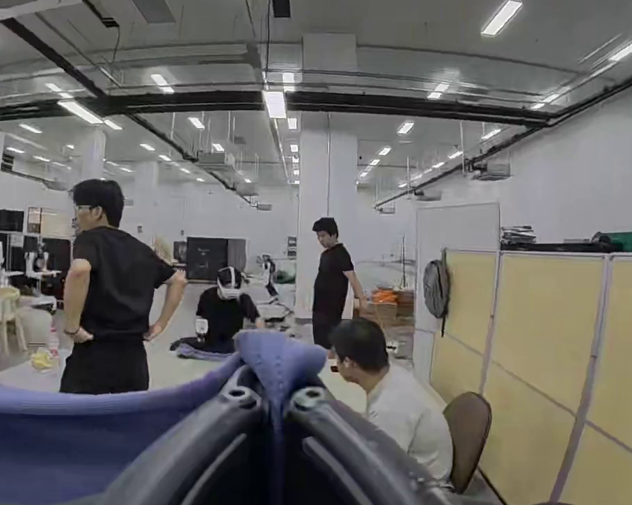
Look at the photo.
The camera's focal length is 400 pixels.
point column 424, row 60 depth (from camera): 6.9 m
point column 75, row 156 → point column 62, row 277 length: 2.9 m
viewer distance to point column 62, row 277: 5.7 m
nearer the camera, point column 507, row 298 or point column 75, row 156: point column 507, row 298
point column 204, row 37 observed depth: 6.4 m
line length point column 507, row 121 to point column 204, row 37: 5.7 m
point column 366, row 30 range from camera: 6.4 m
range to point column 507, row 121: 6.2 m
